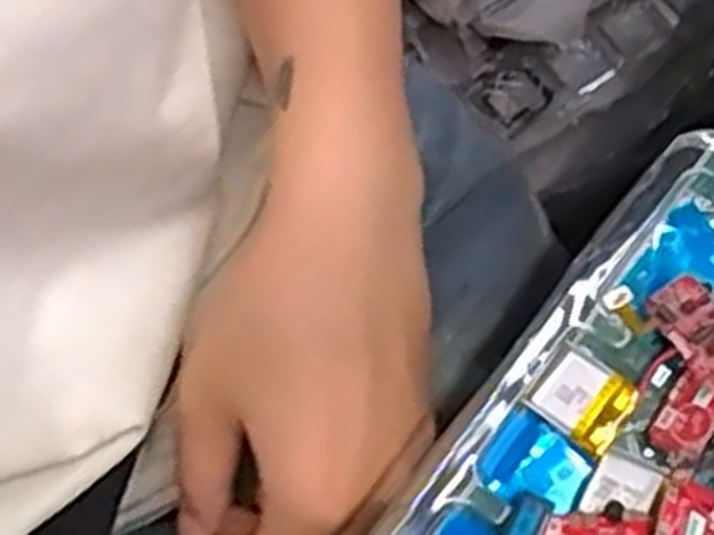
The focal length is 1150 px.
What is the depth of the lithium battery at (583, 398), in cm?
26.4
